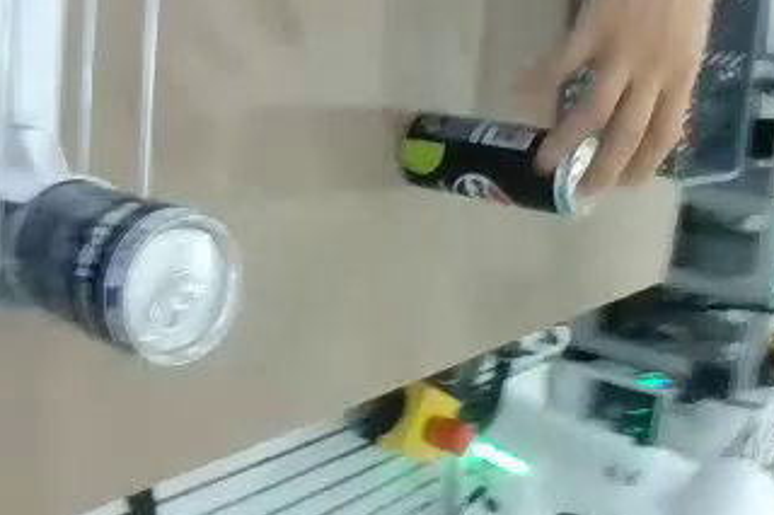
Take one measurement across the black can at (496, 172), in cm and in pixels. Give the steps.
Actual size ≈ 5.2 cm
Opposite edges: (491, 199), (506, 123)
Size in the image = √((506 - 491)² + (199 - 123)²) = 77 px
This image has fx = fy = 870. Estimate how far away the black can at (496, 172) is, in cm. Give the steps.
Depth = focal length · actual size / size in the image = 870 · 5.2 / 77 = 58.8 cm
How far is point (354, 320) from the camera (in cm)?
62.6
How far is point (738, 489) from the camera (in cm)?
91.4
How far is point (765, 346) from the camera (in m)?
3.045
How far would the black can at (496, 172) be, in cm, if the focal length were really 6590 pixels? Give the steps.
Depth = focal length · actual size / size in the image = 6590 · 5.2 / 77 = 445.0 cm
